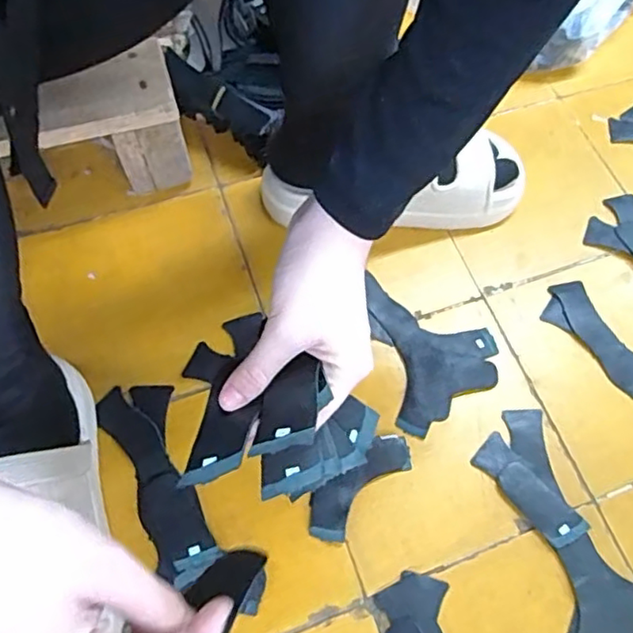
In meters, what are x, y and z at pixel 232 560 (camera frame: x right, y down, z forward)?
(-0.045, 0.131, 0.338)

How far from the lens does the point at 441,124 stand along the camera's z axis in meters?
0.300

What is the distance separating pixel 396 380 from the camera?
1.764 ft

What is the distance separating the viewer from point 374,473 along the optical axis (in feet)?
1.665

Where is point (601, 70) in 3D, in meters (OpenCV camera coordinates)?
(0.332, -0.287, 0.702)

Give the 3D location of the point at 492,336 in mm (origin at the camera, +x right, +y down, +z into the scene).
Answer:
(161, 18, 561)

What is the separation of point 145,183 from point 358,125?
342 millimetres

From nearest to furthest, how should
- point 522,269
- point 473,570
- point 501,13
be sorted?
point 501,13 → point 473,570 → point 522,269

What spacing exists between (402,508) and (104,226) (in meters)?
0.377

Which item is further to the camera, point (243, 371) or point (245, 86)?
point (245, 86)

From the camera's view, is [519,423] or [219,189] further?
[219,189]

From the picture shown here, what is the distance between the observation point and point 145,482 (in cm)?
50.1

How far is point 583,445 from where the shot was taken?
51.5 centimetres

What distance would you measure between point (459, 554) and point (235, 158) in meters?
0.432

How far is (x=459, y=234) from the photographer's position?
60.9 centimetres

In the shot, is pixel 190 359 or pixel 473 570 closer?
pixel 473 570

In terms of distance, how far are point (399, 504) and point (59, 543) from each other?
11.60 inches

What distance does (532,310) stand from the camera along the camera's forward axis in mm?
573

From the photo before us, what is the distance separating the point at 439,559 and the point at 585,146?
459 millimetres

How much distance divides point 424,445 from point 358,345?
209 mm

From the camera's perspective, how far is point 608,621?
45.2 cm

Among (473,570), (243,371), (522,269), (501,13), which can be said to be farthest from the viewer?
(522,269)

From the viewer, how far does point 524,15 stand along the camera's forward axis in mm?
273
